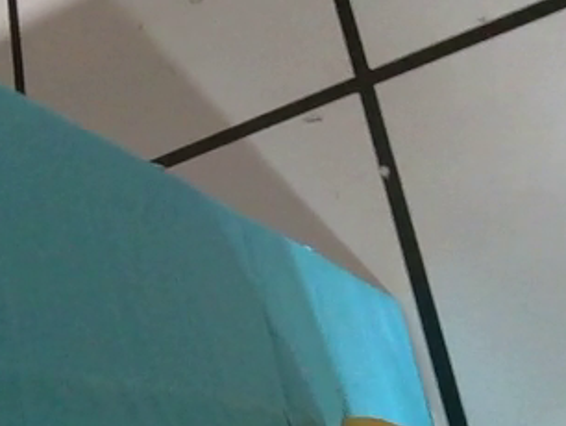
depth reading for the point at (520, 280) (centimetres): 14.3
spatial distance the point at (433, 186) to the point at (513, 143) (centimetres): 1.8
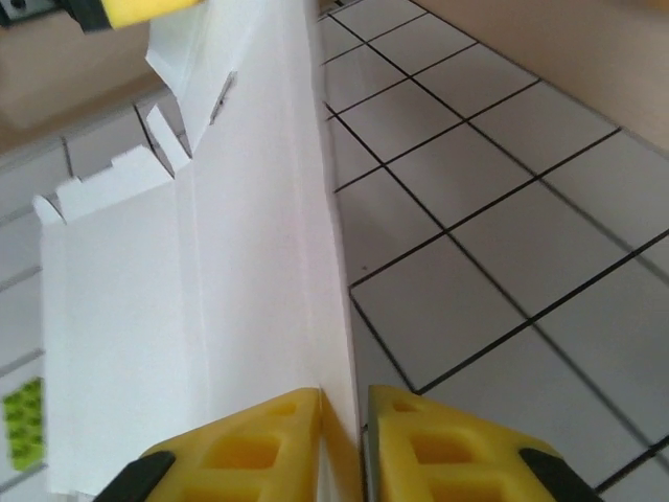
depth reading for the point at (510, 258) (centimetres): 33.0
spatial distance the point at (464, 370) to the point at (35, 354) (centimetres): 36.3
